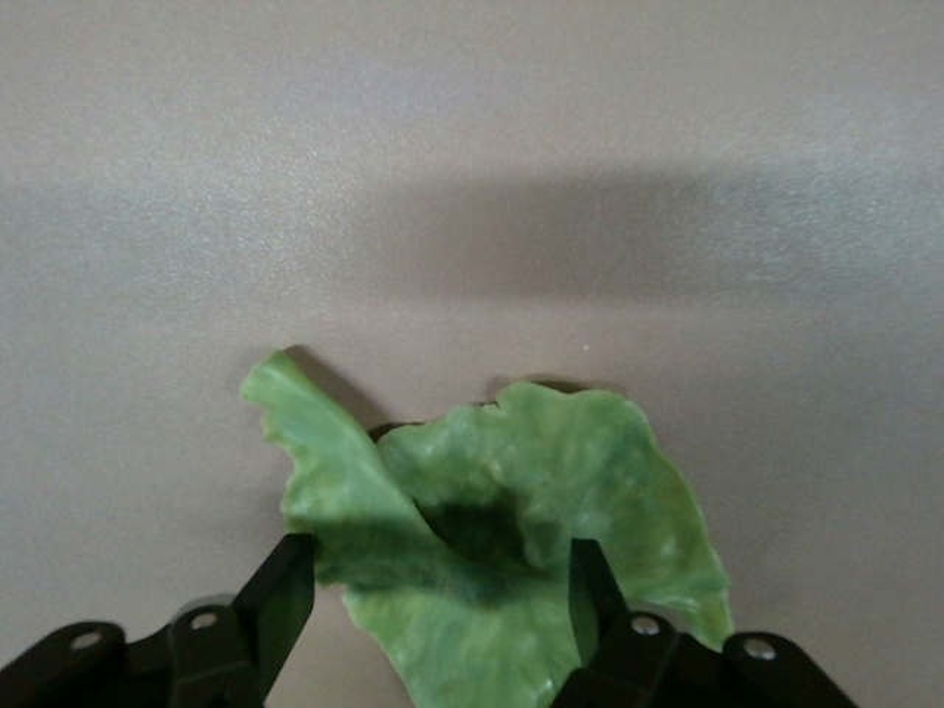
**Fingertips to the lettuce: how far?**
0.020 meters

